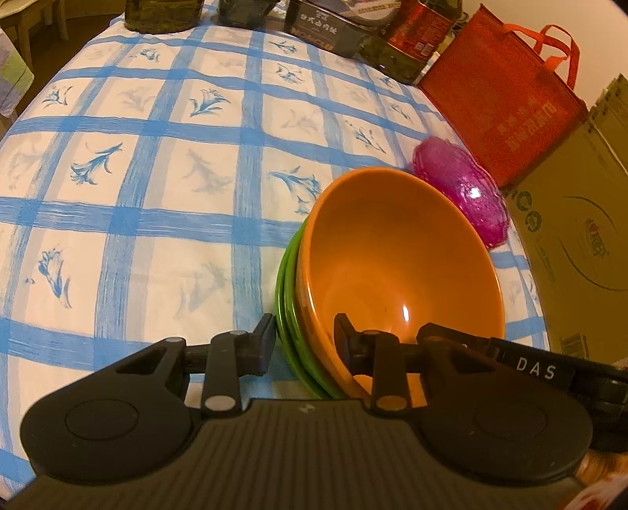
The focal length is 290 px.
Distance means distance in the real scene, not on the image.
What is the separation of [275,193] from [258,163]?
42mm

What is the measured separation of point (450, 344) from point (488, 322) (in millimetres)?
100

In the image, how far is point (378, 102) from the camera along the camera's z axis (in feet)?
1.531

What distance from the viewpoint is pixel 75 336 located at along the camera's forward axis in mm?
163

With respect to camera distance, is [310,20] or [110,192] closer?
[110,192]

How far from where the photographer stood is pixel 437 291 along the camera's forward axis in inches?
7.61

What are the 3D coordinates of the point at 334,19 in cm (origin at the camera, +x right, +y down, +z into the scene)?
(5.6, -44.2, 43.5)

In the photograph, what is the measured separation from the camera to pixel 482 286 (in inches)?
6.66

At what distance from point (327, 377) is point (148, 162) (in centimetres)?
25.4

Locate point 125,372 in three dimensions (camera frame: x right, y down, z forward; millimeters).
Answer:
(-54, 37, 69)

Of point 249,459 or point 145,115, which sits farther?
point 145,115

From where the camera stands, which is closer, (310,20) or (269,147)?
(269,147)

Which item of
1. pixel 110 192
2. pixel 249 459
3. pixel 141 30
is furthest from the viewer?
pixel 141 30

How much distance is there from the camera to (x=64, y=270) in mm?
178

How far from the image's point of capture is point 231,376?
0.239 feet

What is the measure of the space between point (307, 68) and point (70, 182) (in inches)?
16.05

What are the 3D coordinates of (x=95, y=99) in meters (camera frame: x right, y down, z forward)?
(-0.259, -0.183, 0.256)

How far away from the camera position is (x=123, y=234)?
0.698ft

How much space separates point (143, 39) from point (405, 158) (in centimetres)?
47.8

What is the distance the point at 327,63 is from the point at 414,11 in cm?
23.3

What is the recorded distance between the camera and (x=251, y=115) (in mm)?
328

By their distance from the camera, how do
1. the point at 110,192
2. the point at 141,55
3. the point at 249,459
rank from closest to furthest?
the point at 249,459 → the point at 110,192 → the point at 141,55

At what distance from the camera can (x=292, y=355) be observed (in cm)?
13.4
